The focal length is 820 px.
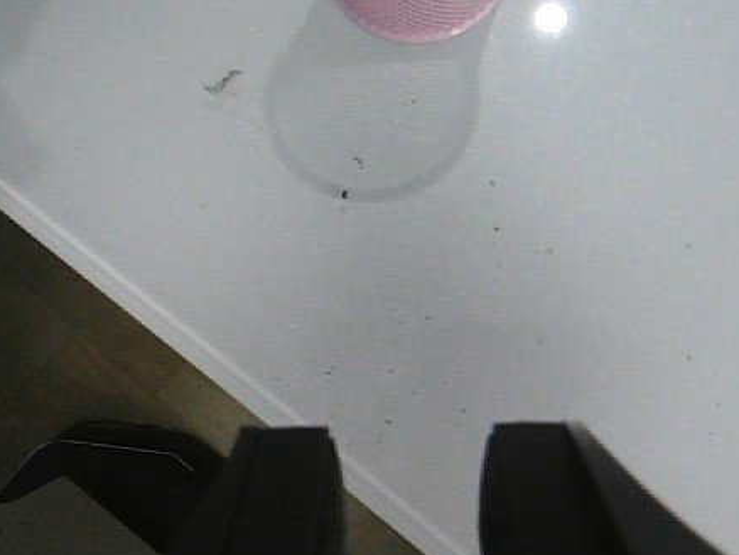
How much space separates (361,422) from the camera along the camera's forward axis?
0.324m

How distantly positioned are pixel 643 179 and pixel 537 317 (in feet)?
0.244

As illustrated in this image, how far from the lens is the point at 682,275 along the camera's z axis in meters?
0.328

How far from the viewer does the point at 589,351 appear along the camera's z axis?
1.061 feet

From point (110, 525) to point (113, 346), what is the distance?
0.978 ft

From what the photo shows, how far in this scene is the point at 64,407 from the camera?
1083 millimetres

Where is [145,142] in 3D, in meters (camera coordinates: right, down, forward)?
(-0.096, -0.058, 0.361)

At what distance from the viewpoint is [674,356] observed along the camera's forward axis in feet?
1.051

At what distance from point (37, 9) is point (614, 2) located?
0.258m

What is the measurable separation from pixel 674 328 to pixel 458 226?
0.311ft

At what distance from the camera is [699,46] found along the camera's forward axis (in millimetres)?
351

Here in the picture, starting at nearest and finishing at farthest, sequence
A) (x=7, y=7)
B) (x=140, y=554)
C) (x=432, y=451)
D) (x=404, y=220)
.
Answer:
(x=432, y=451) → (x=404, y=220) → (x=7, y=7) → (x=140, y=554)

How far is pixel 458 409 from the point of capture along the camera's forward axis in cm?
32.2

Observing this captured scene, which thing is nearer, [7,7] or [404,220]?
[404,220]

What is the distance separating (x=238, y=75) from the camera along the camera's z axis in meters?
0.365

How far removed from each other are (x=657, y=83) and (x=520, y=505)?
0.968 ft

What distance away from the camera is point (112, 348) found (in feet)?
3.594

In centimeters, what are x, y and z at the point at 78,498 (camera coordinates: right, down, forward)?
(-29.8, 22.7, 87.2)

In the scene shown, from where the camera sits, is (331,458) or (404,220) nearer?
(331,458)

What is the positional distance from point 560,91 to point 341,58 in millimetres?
97

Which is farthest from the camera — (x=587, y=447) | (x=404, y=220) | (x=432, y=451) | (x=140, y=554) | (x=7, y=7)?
(x=140, y=554)

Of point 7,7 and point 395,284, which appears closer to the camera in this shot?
point 395,284

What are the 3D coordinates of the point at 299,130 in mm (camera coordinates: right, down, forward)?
(-30, -63, 357)
